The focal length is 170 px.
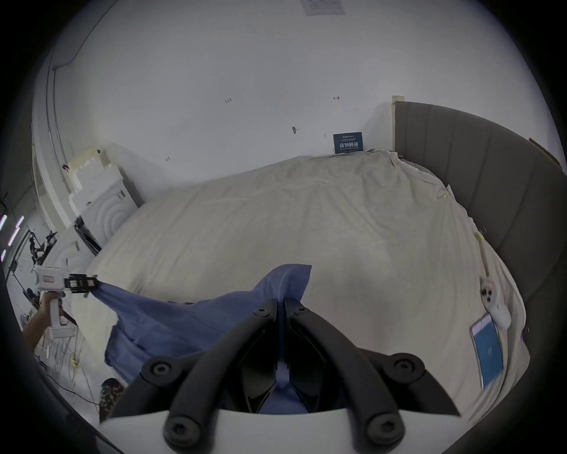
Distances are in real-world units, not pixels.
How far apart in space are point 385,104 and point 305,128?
51.6 centimetres

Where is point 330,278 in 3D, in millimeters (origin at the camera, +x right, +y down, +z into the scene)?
(95, 102, 321)

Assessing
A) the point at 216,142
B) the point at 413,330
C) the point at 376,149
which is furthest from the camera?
the point at 216,142

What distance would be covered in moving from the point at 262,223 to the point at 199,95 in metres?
0.959

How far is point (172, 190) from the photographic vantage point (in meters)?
1.233

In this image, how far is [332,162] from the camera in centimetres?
77.4

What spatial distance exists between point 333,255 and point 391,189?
1.082 ft

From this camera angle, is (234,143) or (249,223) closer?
(249,223)

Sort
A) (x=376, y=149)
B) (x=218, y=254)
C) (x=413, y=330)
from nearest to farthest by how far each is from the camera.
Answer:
(x=413, y=330) → (x=218, y=254) → (x=376, y=149)

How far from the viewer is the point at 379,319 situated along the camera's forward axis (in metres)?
0.234

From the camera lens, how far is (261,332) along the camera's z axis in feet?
0.222

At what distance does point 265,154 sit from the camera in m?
0.991

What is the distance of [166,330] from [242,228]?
1.192 ft

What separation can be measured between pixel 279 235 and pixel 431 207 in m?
0.454

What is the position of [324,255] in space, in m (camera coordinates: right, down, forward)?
(0.091, 0.063, 0.365)

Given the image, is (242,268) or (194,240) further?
(194,240)

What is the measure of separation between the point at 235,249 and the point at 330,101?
90.4 centimetres

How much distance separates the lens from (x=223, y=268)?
41.0 cm

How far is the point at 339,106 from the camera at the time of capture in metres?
0.750

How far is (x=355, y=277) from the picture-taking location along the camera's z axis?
1.001 feet

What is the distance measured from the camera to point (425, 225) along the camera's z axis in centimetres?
32.6

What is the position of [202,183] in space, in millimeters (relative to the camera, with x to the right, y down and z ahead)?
(-560, -301, 1049)

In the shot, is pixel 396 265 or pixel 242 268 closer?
pixel 396 265
